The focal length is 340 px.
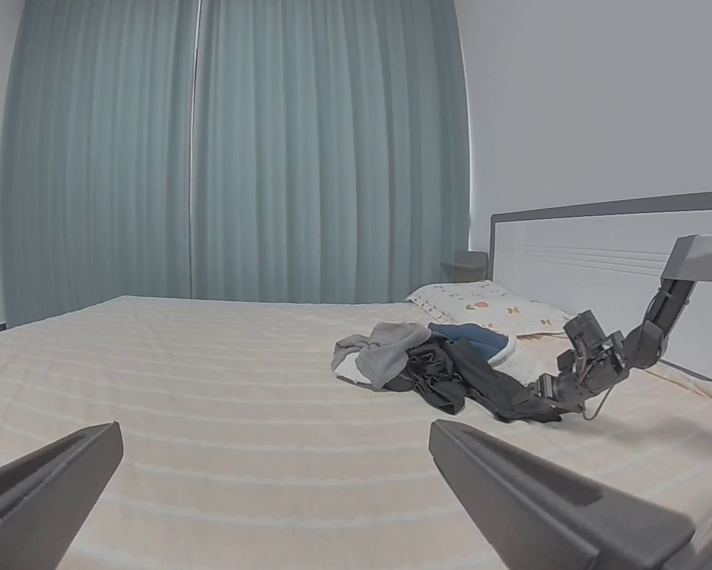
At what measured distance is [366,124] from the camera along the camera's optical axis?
1874 millimetres

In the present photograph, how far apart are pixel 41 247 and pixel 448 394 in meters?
2.550

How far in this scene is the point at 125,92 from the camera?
63.06 inches

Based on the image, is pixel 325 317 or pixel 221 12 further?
pixel 221 12

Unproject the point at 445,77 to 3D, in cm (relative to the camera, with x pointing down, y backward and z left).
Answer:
(-126.6, -190.1, -61.3)

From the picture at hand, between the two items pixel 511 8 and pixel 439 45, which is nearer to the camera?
pixel 511 8

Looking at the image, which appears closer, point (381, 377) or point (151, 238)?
point (381, 377)

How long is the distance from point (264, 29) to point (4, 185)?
2207 mm

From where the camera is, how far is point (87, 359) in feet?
2.184

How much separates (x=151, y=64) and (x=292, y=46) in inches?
36.19

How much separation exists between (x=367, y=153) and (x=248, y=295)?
3.586 ft

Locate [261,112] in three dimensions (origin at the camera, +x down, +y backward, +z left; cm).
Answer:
(-101.8, -176.6, 51.8)

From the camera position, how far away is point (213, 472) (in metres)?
0.399

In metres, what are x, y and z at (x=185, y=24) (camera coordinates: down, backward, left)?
(-1.692, -1.595, 1.008)

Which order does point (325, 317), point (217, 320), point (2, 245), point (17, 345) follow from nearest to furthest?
point (17, 345) < point (217, 320) < point (325, 317) < point (2, 245)

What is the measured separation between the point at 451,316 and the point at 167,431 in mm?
1020

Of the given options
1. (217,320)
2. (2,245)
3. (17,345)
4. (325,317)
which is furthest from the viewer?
(2,245)

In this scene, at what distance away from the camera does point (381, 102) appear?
6.124 feet

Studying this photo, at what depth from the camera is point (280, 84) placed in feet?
5.769

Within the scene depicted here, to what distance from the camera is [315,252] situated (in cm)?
193.4

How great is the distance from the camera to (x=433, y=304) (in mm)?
1469

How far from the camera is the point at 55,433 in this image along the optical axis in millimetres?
373

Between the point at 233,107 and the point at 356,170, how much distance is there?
829 millimetres
